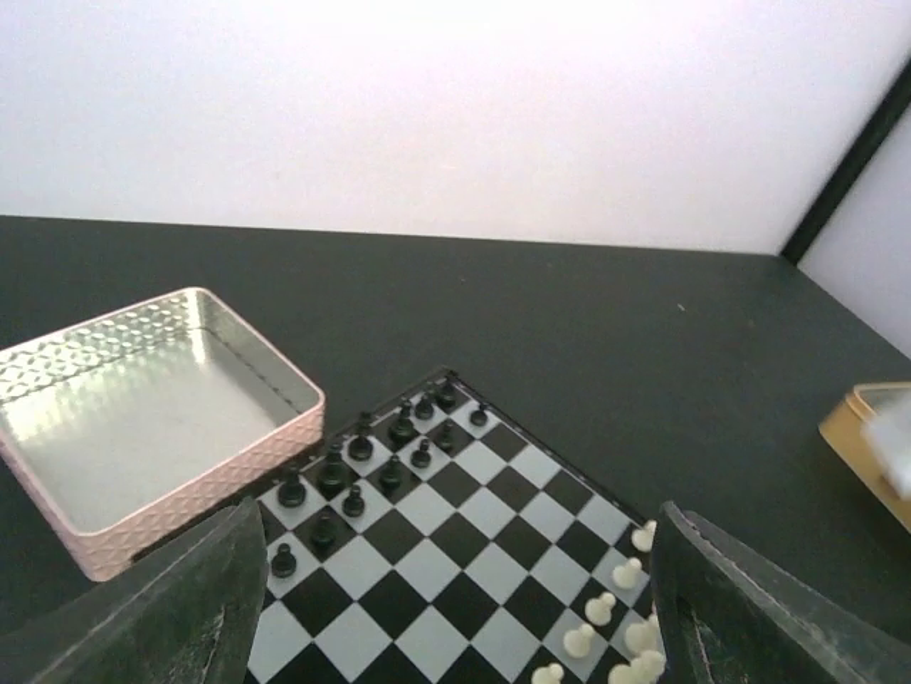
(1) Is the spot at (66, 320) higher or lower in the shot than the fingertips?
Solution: Higher
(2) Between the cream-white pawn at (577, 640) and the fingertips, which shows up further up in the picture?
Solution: The fingertips
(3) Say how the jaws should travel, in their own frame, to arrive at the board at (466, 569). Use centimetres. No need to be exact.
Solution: Right 0 centimetres; down 22 centimetres; forward 19 centimetres
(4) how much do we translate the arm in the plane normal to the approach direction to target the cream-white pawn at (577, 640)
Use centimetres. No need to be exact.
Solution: Right 7 centimetres; down 23 centimetres
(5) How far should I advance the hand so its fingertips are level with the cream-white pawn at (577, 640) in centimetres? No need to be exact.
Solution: ~15 centimetres
